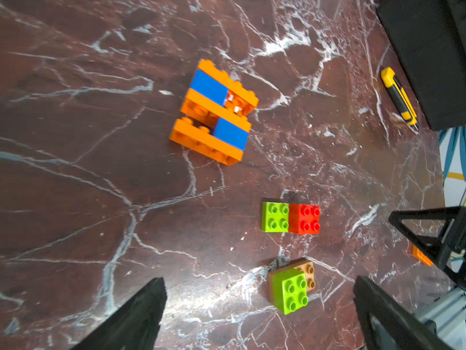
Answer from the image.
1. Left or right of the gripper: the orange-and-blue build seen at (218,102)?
Left
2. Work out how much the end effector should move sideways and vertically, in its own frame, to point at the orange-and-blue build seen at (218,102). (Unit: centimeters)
3.7 centimeters to the left and 6.2 centimeters up
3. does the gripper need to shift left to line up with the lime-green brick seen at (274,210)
No
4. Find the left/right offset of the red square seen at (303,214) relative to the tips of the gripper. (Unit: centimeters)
5.1 centimeters to the right
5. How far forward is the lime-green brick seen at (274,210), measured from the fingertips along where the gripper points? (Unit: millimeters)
Around 122 millimeters
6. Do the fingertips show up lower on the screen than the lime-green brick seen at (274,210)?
Yes
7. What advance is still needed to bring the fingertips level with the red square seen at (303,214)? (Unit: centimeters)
Around 11.7 centimeters
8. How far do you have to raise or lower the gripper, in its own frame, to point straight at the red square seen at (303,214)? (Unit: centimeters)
5.0 centimeters down
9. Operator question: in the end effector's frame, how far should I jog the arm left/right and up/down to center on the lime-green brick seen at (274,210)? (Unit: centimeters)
1.8 centimeters to the right and 4.9 centimeters down
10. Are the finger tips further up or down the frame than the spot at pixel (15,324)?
Up
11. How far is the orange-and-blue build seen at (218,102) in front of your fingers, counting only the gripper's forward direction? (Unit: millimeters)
Around 127 millimeters
